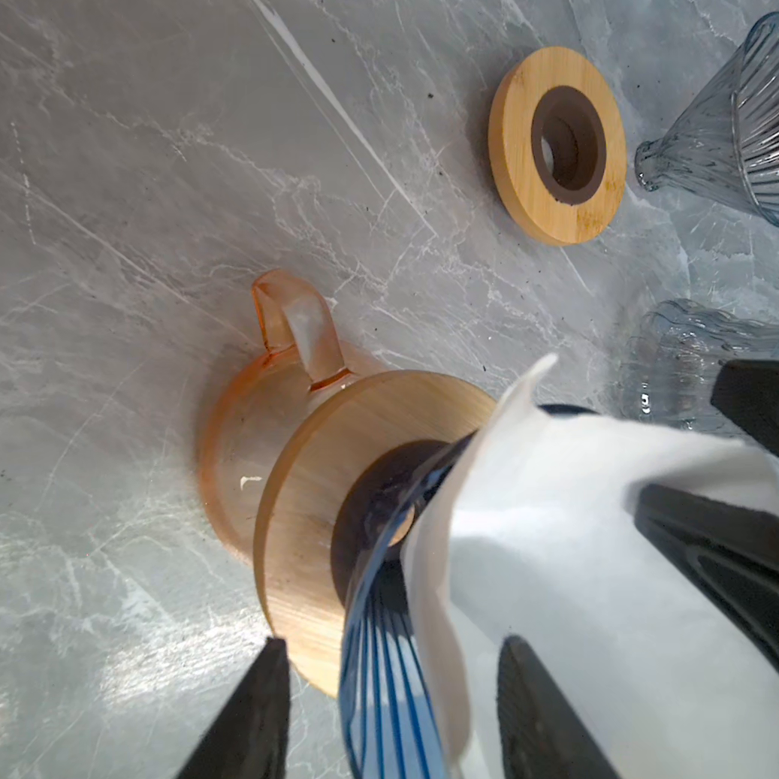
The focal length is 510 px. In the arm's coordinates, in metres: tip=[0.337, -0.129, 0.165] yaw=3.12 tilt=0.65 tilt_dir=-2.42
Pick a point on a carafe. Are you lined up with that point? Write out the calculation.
Carafe: pixel (240, 436)
Spot straight below the gripper: (296, 564)
Gap right in the image ≈ 0.006 m (measured in the arm's xy plane; from this camera angle, the point appears left of the landing spot)
Gap up in the image ≈ 0.021 m
Image right, in the arm's axes = (cos(yaw), sin(yaw)) = (cos(3.12), sin(3.12)) = (-1.000, 0.022)
Image up, in the arm's axes = (-sin(yaw), cos(yaw)) = (-0.022, -1.000)
Move = gap right × image right + gap up × image up = 0.006 × (-1.000, 0.022) + 0.021 × (-0.022, -1.000) = (-0.006, -0.021) m
Goal = tip + move = (0.337, -0.129) + (-0.006, -0.021) = (0.331, -0.150) m
Distance to move = √((-0.006)² + (-0.021)²) = 0.022 m
Lined up (within 0.02 m)? 0.022 ≥ 0.02, so no
